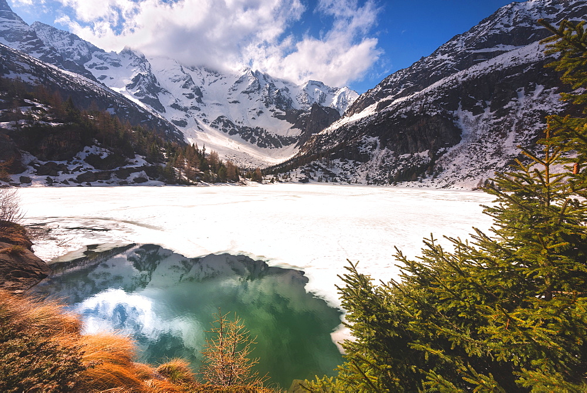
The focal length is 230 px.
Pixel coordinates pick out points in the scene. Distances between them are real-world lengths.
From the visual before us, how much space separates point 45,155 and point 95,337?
70.5 m

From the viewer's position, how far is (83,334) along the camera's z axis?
18.8 ft

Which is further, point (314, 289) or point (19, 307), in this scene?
point (314, 289)

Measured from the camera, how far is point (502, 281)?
2.94m

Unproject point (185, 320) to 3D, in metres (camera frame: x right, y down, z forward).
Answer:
(-3.30, 3.78, 7.09)

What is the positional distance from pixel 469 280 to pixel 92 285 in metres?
11.6

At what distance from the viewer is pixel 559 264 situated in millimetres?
2627

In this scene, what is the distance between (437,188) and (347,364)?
273ft

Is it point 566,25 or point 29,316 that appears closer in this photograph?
point 566,25

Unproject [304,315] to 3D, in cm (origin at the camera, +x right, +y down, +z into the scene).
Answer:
(37, 382, 748)

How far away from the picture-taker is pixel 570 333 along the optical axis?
231 centimetres

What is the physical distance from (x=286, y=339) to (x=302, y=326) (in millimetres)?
663

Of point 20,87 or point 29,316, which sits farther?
point 20,87

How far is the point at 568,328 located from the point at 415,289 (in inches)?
64.0

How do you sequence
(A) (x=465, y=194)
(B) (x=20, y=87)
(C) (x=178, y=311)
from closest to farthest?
(C) (x=178, y=311)
(A) (x=465, y=194)
(B) (x=20, y=87)

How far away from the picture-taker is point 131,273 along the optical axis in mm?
9828

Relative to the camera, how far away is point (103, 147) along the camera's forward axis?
61094 mm

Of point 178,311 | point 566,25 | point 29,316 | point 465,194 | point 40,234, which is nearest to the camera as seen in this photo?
point 566,25

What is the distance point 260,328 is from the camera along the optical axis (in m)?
6.88

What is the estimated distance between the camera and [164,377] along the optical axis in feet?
15.9

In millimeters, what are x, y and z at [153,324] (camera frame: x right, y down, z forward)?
(-4152, 3795, 6898)

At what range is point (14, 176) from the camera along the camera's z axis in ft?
143

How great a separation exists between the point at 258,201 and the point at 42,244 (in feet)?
63.7
